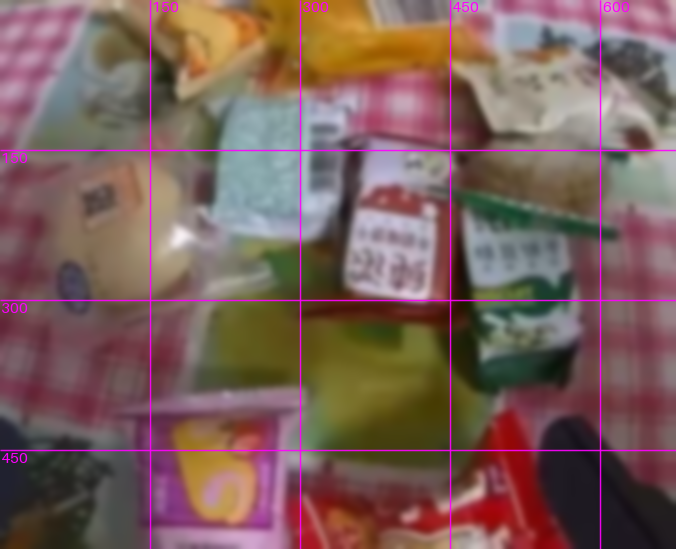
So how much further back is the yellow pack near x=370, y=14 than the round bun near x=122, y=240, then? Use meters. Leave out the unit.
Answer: 0.047
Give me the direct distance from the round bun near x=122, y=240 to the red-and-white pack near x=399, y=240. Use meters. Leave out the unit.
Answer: 0.098
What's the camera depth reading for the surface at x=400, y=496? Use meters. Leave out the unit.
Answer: 0.202
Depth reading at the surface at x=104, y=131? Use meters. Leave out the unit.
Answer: 0.280
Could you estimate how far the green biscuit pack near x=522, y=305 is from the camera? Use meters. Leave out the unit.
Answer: 0.205
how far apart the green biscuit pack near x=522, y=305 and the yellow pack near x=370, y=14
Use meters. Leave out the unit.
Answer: 0.139
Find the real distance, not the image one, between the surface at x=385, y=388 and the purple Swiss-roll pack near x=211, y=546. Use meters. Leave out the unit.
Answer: 0.088
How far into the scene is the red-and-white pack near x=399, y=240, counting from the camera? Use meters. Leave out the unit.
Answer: 0.216
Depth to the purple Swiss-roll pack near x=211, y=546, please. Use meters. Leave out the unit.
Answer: 0.162
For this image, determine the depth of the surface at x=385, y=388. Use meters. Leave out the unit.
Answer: 0.220
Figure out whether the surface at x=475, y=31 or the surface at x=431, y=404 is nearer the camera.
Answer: surface at x=431, y=404
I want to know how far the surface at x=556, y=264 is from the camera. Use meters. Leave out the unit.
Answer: 0.212
